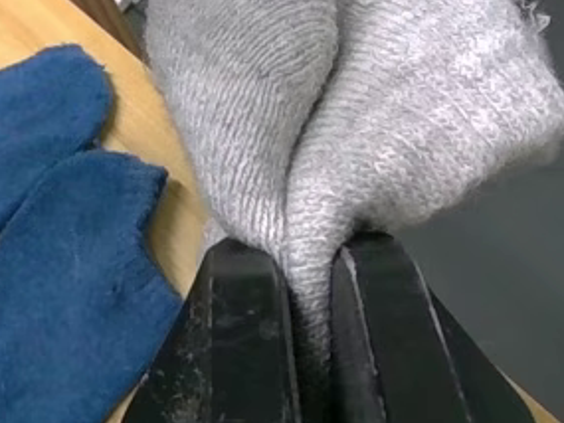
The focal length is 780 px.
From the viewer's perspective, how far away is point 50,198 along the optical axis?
0.311 metres

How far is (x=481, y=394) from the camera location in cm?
6.9

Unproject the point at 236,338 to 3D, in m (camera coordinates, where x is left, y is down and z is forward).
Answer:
(0.004, 0.012, 0.072)

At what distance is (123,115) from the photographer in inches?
13.21

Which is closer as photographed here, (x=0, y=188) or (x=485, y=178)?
(x=485, y=178)

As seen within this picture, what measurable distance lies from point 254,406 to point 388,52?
51 mm

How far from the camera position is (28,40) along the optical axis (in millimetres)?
375

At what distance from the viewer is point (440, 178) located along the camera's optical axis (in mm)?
92

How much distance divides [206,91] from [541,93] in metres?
0.041

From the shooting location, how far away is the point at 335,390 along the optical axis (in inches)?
3.16

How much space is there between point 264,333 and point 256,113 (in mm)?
28

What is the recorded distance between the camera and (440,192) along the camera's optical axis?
3.64 inches

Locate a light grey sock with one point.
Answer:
(355, 97)

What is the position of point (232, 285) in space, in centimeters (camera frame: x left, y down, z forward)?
(0.5, 0.8, 8.2)

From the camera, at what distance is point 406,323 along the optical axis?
0.244ft

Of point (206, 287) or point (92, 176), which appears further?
point (92, 176)

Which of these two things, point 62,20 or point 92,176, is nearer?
point 92,176

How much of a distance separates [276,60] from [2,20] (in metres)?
0.339
